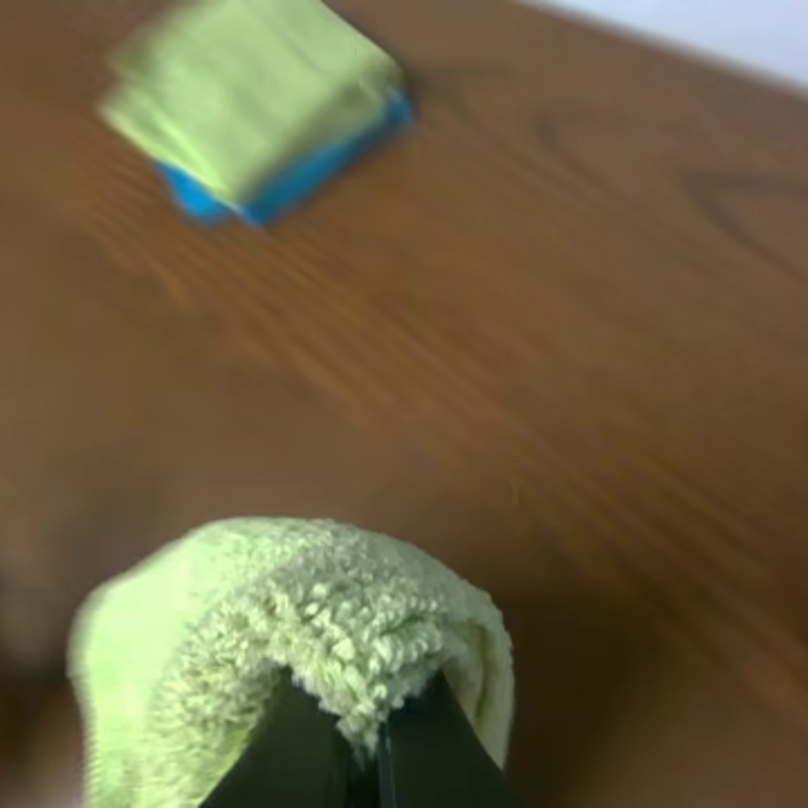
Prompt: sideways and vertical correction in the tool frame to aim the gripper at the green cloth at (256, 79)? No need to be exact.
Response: Left 6 centimetres and up 7 centimetres.

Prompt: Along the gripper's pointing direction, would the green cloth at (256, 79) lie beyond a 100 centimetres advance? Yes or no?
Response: No.

